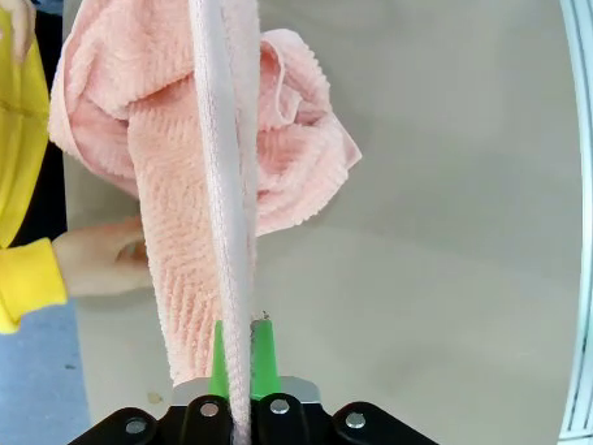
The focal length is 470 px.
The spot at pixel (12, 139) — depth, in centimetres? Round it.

48 cm.

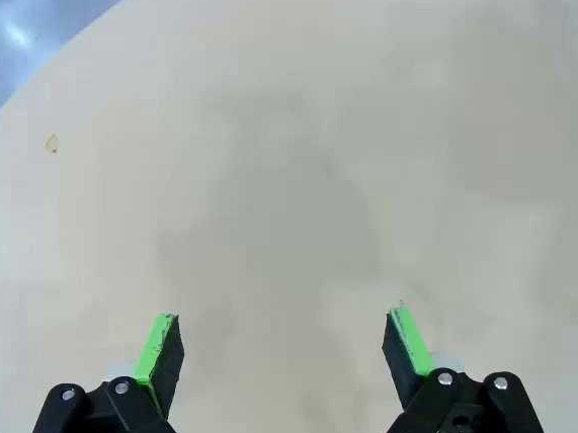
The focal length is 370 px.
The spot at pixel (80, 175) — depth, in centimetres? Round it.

28 cm.

